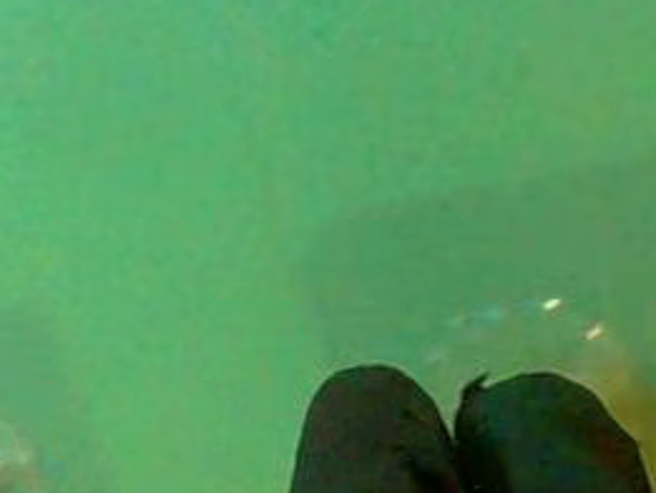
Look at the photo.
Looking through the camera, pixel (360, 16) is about 11.9 centimeters away.
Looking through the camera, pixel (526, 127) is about 11.4 centimeters away.
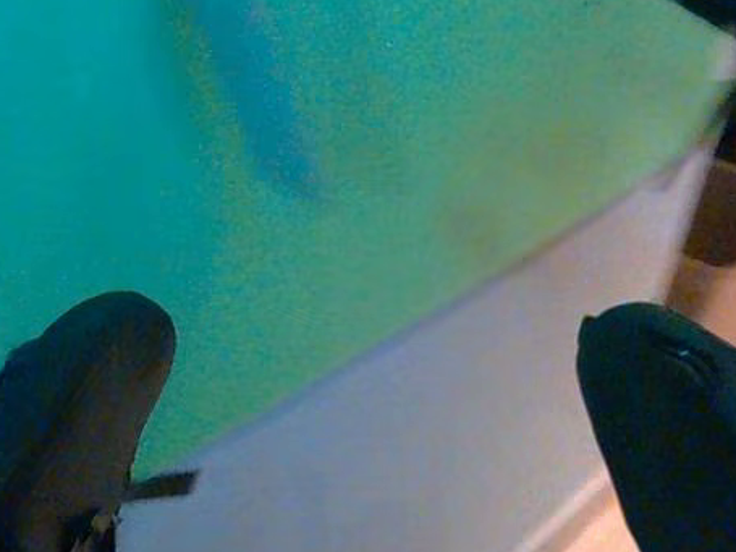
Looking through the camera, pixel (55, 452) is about 6.3 centimeters away.
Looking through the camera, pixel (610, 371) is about 9.1 centimeters away.
